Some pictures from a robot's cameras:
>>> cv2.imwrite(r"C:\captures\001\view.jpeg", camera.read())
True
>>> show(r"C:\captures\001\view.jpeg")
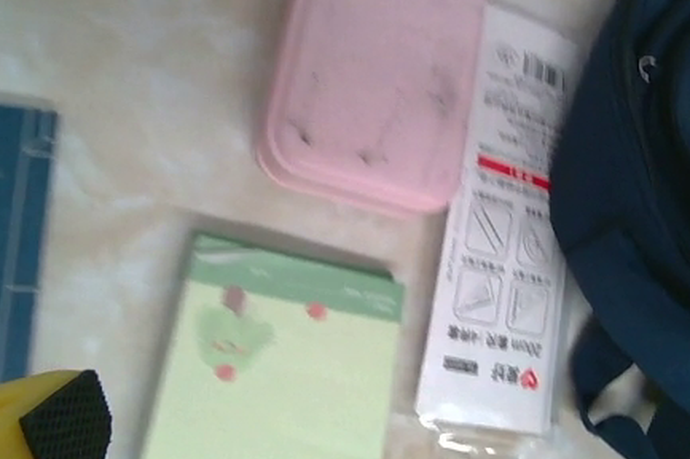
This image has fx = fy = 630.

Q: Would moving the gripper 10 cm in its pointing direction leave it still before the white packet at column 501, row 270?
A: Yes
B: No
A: A
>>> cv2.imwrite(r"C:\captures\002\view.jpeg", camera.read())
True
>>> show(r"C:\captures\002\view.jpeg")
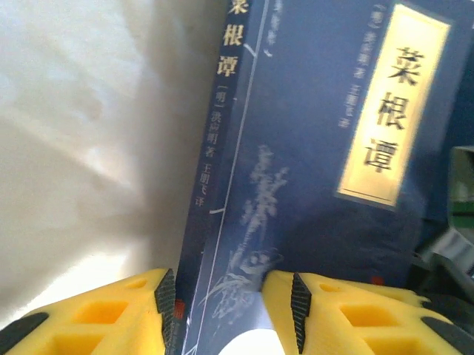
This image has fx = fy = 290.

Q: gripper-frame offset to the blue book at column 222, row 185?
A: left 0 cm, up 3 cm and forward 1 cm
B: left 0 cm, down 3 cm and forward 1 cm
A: A
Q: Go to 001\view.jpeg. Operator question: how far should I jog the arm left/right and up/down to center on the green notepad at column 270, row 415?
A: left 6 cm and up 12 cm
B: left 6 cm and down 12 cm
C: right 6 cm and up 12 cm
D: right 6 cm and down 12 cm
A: B
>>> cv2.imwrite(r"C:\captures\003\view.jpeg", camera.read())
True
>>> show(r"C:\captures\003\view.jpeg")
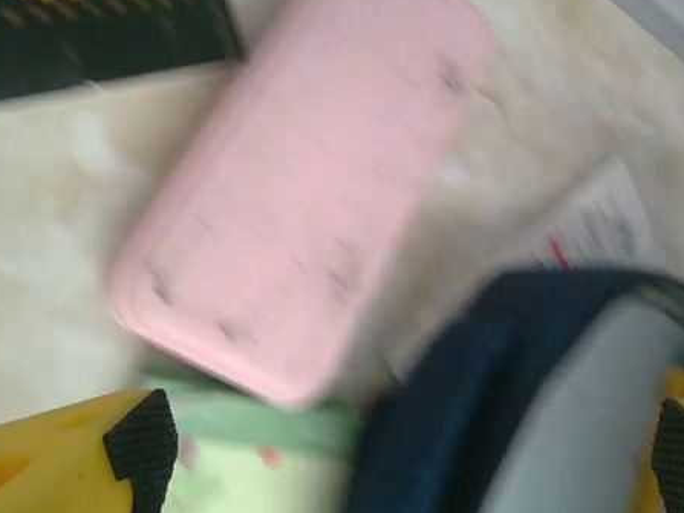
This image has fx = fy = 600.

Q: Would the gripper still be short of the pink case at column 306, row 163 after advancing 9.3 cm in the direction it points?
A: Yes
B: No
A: A
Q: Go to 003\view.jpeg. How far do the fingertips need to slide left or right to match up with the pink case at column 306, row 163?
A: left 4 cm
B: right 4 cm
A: A
